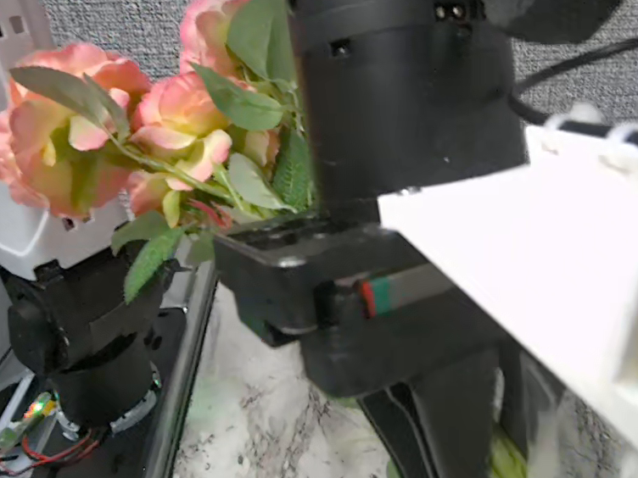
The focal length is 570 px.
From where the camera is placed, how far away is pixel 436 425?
0.13 m

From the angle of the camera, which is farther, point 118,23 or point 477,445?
point 118,23

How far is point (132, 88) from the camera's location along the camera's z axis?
280 mm

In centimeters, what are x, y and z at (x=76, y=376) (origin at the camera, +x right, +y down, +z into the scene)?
(-15.8, 8.6, 43.3)

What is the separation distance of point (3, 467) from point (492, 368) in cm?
43.2

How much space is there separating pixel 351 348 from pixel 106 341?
1.075 ft

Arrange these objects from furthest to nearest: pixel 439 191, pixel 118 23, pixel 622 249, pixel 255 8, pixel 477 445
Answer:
pixel 118 23, pixel 255 8, pixel 477 445, pixel 439 191, pixel 622 249

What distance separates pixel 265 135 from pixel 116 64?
0.262ft

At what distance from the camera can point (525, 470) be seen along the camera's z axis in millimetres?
140

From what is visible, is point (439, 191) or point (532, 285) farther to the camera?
point (439, 191)

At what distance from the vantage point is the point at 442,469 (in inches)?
5.32

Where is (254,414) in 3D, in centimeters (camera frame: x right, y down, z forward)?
(-4.5, 12.7, 47.3)

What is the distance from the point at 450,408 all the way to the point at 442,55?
0.07 meters

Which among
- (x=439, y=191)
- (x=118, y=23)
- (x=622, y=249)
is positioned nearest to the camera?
(x=622, y=249)

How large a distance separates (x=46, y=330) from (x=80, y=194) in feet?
0.44

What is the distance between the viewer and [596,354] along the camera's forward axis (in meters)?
0.07

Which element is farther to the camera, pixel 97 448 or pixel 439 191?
pixel 97 448

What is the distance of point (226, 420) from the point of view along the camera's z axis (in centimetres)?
47.2

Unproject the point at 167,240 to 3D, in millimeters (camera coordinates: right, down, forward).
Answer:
(-65, -1, 276)

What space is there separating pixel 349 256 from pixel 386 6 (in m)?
0.05

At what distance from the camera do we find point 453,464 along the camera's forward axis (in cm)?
13.5

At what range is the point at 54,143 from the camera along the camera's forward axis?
272 millimetres

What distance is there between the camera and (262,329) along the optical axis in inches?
5.21
